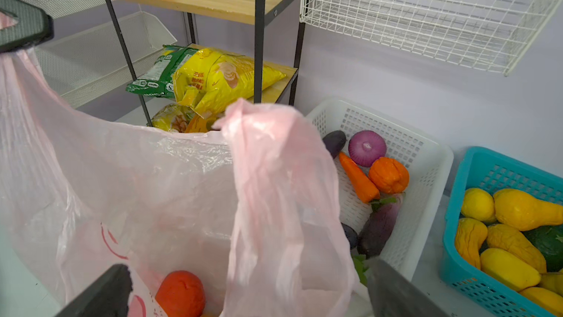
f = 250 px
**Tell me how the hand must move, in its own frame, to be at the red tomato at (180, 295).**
Measured from the fingertips in the tool frame, the red tomato at (180, 295) lies 7.9 centimeters to the left, 22.9 centimeters down and 13.5 centimeters forward.

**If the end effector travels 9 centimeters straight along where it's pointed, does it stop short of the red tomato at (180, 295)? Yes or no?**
Yes.

